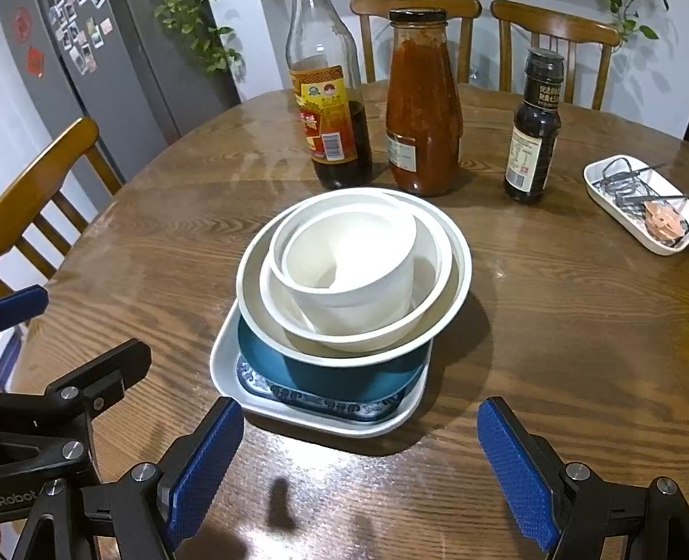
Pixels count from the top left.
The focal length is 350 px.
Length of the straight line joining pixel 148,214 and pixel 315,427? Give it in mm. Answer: 395 mm
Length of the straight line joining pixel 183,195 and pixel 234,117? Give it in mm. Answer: 248 mm
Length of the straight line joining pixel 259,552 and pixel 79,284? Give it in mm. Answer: 398 mm
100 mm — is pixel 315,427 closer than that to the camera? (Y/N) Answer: N
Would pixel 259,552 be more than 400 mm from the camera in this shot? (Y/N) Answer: N
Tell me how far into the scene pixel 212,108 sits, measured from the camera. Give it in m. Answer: 1.291 m.
